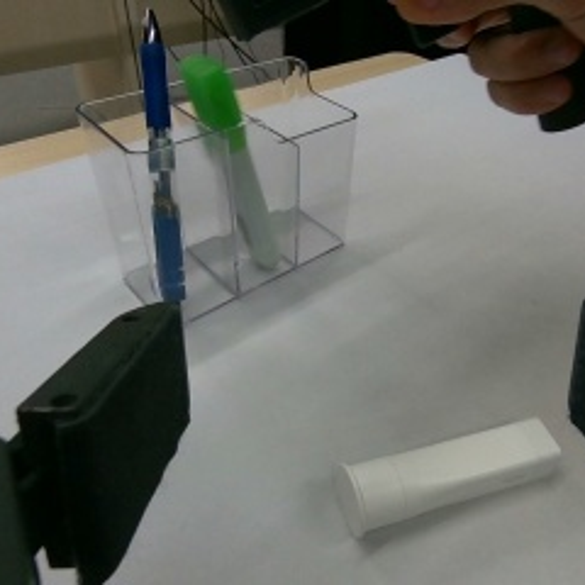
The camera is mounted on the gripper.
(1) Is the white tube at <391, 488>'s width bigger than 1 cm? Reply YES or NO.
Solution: YES.
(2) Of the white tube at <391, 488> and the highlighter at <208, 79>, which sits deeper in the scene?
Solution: The highlighter.
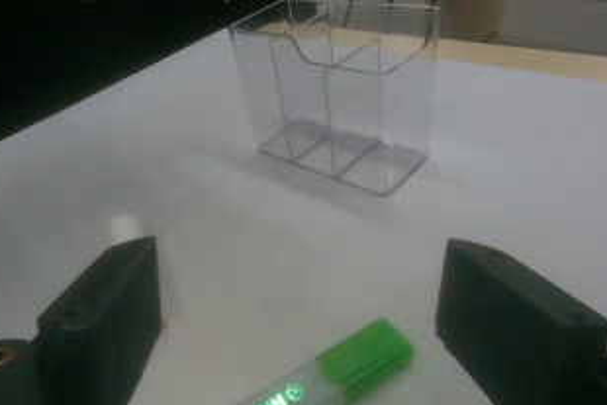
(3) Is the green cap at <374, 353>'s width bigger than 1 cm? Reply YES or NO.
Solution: YES.
